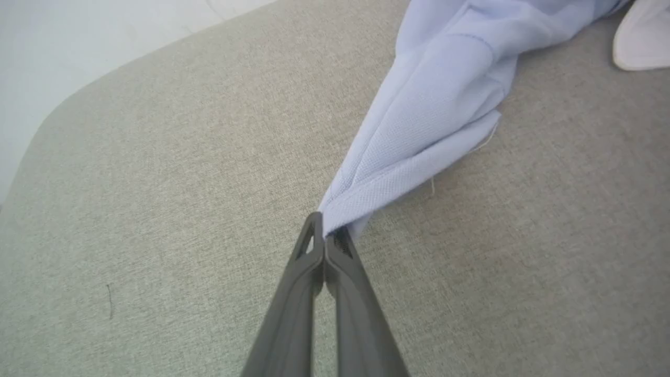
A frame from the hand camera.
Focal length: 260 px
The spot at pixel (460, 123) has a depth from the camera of 0.13 m.
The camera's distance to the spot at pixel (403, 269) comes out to 0.13 m.
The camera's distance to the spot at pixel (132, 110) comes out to 0.24 m.
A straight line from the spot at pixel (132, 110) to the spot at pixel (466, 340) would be 0.32 m long.
